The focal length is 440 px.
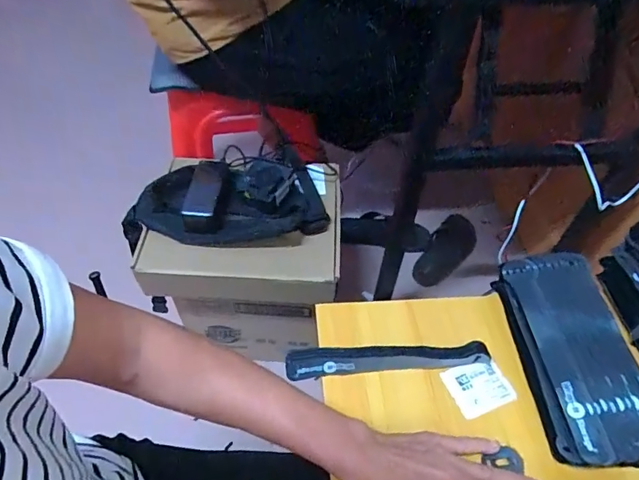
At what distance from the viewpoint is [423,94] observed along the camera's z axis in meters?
0.917

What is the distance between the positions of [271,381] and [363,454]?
92 mm

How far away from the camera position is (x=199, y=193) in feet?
2.462

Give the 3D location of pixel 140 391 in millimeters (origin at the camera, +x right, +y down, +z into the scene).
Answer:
(-137, 116, 337)

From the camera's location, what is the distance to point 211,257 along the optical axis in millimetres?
713

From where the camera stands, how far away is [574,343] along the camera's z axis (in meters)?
0.430

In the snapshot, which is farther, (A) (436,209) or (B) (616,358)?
(A) (436,209)

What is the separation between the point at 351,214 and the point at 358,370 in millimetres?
832

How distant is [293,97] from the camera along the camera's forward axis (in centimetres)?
85.3

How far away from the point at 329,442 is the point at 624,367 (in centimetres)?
28.5

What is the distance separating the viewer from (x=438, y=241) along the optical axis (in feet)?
3.844

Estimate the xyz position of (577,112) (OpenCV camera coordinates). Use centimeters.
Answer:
(38.9, -19.3, 67.6)

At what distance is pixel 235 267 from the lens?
2.302ft

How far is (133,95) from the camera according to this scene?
34.13 inches

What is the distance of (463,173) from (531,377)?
2.630 ft

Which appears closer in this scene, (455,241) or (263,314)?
(263,314)

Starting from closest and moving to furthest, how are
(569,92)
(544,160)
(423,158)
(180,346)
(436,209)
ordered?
(180,346)
(569,92)
(544,160)
(423,158)
(436,209)

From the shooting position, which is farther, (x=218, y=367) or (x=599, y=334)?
(x=599, y=334)

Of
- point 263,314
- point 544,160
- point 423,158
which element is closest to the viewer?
point 544,160

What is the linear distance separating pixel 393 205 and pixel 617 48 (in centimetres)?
68.7

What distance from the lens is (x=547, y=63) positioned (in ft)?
2.028

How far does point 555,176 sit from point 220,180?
57.3cm

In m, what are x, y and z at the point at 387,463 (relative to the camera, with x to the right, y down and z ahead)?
(0.053, 0.176, 0.351)
